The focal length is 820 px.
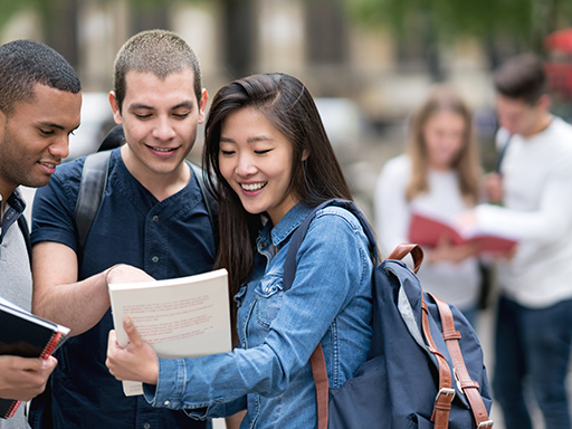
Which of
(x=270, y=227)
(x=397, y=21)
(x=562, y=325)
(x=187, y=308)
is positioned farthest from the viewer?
(x=397, y=21)

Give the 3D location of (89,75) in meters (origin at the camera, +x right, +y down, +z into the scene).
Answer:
(-10.12, -7.19, 41.80)

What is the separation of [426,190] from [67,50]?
40.8m

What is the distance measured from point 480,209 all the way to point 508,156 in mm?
419

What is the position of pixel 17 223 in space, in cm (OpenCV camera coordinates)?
(-73, 3, 219)

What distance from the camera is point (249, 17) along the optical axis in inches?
715

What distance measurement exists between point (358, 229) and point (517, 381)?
2748 mm

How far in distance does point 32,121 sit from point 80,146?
17.0m

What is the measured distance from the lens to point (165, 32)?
8.15ft

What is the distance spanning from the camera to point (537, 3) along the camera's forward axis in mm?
15050

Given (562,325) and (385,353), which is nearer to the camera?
(385,353)

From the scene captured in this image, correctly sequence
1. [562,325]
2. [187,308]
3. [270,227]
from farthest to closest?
1. [562,325]
2. [270,227]
3. [187,308]

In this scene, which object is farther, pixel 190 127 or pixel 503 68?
pixel 503 68

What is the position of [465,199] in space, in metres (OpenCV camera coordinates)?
(0.98, -0.08, 4.55)

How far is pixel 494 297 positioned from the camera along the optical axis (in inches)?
287

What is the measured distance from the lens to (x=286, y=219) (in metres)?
2.16

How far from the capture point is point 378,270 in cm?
207

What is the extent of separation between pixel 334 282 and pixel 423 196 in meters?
2.66

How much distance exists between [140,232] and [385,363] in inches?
34.5

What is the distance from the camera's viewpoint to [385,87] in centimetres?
4369

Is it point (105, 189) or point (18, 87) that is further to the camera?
point (105, 189)

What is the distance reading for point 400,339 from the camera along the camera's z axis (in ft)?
6.58

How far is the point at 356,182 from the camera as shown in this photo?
1489cm
